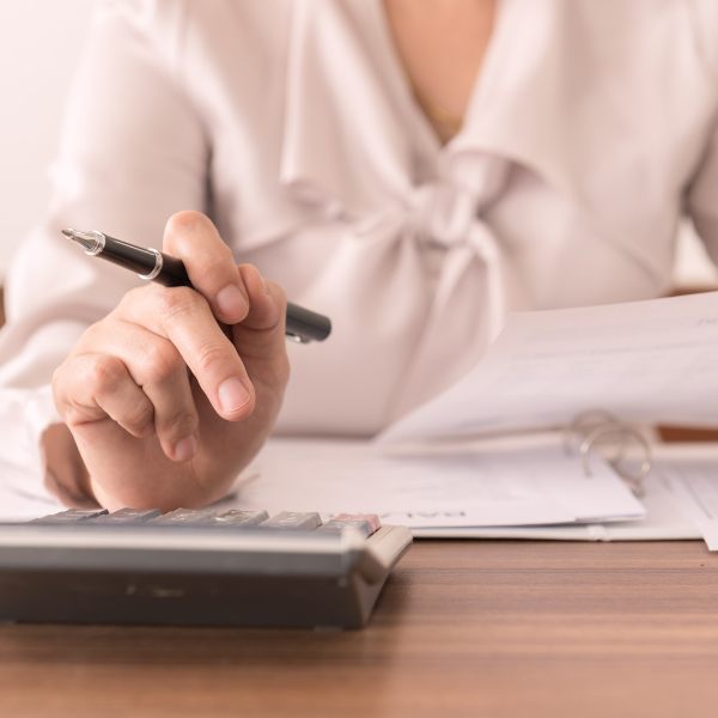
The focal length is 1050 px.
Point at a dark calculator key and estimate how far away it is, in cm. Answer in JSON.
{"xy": [71, 516], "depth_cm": 39.3}
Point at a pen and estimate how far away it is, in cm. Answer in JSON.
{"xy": [180, 278], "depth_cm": 44.2}
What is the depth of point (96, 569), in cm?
32.9
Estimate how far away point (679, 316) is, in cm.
46.5
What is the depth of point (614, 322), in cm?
46.4
